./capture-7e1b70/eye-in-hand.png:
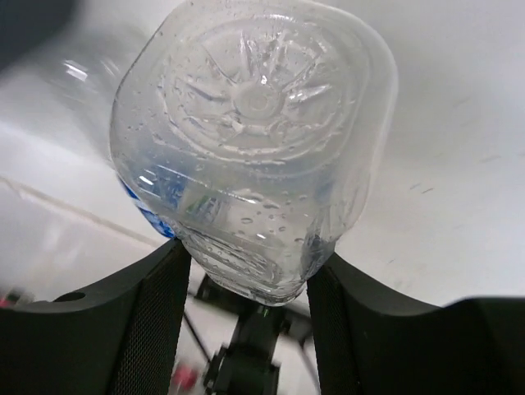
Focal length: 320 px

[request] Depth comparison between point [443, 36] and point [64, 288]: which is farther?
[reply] point [64, 288]
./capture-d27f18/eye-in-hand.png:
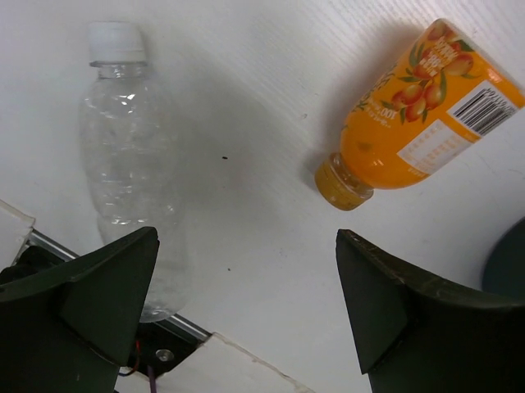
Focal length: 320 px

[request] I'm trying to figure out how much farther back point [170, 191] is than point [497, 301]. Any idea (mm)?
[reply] approx. 202mm
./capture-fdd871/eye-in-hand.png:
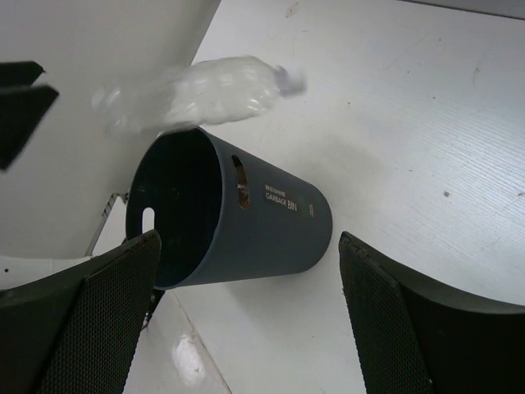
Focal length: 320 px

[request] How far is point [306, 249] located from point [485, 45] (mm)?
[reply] approx. 348mm
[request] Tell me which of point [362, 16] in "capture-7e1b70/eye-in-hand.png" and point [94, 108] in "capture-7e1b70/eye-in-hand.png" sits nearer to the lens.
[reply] point [362, 16] in "capture-7e1b70/eye-in-hand.png"
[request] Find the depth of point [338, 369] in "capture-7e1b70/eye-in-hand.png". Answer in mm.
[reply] approx. 82mm
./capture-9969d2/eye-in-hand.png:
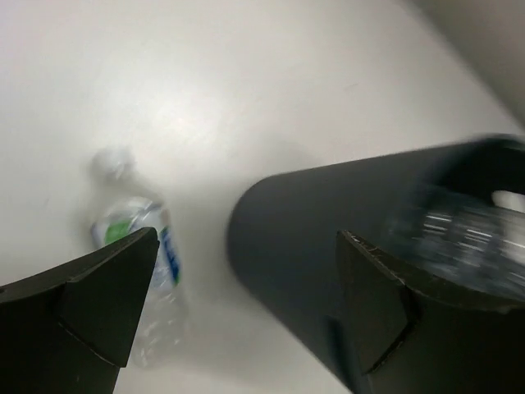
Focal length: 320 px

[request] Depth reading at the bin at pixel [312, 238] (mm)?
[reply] approx. 221mm
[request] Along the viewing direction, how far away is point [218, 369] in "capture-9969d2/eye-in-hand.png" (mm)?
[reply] approx. 374mm
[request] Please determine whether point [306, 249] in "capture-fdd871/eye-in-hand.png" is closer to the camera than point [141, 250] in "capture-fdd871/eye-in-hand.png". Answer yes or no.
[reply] no
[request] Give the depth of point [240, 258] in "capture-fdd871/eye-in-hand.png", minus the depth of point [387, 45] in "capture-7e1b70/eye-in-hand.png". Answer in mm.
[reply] 160mm
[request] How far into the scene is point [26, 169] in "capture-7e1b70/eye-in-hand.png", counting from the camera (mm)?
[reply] approx. 392mm
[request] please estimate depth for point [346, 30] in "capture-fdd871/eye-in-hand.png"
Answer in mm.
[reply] approx. 541mm
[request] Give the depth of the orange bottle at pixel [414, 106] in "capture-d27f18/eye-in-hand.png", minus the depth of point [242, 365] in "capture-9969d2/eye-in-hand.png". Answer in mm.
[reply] -225mm
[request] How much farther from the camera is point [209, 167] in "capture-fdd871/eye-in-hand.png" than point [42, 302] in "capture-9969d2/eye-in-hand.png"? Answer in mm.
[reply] 404mm
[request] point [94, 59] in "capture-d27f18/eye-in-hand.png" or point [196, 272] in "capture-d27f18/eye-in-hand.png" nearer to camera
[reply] point [94, 59] in "capture-d27f18/eye-in-hand.png"
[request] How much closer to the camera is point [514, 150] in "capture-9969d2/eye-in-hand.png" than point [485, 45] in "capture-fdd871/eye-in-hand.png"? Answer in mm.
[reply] 202mm
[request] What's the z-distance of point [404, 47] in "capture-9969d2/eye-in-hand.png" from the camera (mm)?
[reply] approx. 479mm
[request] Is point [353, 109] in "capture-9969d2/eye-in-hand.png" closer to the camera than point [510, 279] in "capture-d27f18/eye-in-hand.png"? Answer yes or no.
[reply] no
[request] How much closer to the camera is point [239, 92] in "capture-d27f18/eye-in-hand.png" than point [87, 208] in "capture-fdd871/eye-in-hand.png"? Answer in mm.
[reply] 764mm
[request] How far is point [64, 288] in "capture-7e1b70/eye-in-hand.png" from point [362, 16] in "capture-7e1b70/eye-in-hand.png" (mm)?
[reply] approx. 753mm
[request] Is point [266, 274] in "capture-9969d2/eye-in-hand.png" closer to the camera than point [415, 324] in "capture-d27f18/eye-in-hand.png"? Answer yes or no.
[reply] no
